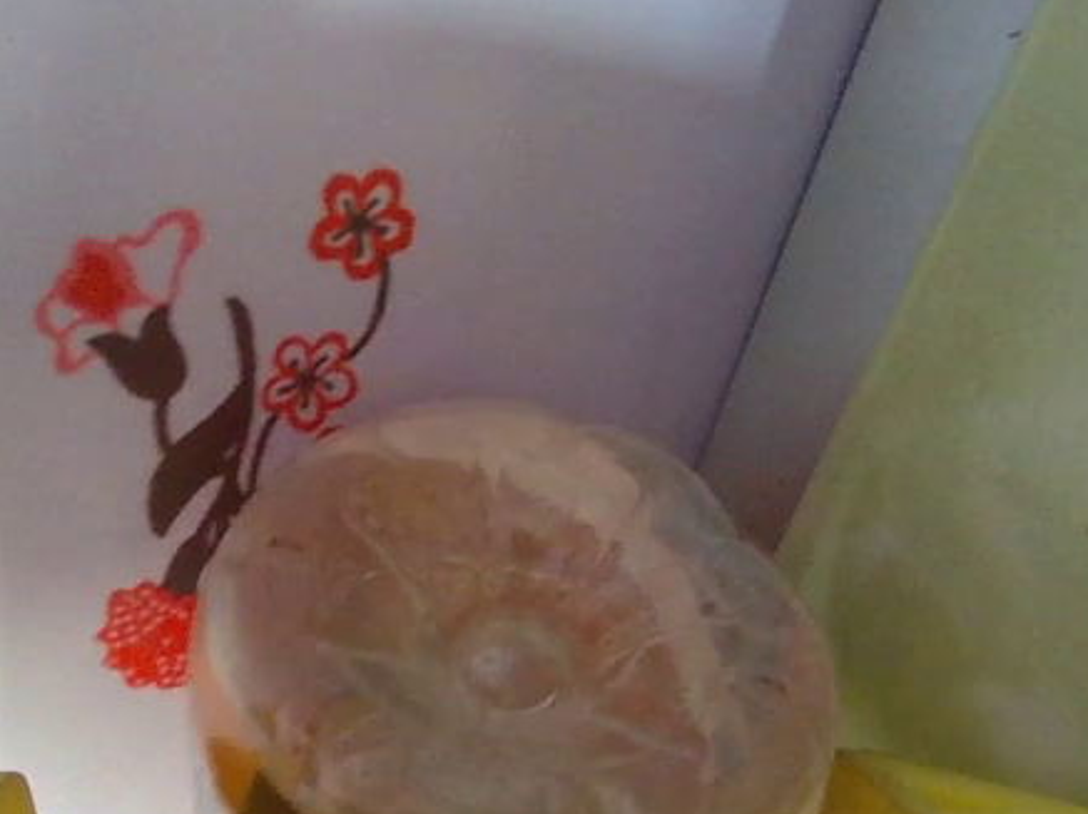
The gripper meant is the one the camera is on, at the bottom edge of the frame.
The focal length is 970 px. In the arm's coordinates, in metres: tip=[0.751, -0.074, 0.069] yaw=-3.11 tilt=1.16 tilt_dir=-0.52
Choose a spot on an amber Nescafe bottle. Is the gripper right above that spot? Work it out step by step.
Amber Nescafe bottle: at (514, 703)
Spot straight below the gripper: (421, 809)
Gap right in the picture ≈ 0.020 m
Gap up in the picture ≈ 0.014 m
Picture right, in the arm's axes = (cos(yaw), sin(yaw)) = (cos(-3.11), sin(-3.11)) = (-1.000, -0.032)
Picture up, in the arm's axes = (-sin(yaw), cos(yaw)) = (0.032, -1.000)
Move = gap right * picture right + gap up * picture up = 0.020 * (-1.000, -0.032) + 0.014 * (0.032, -1.000) = (-0.020, -0.015) m
New position = tip + move = (0.751, -0.074) + (-0.020, -0.015) = (0.731, -0.089) m
Distance to move = sqrt((-0.020)^2 + (-0.015)^2) = 0.025 m
Lined up (within 0.02 m)? 0.025 >= 0.02, so no
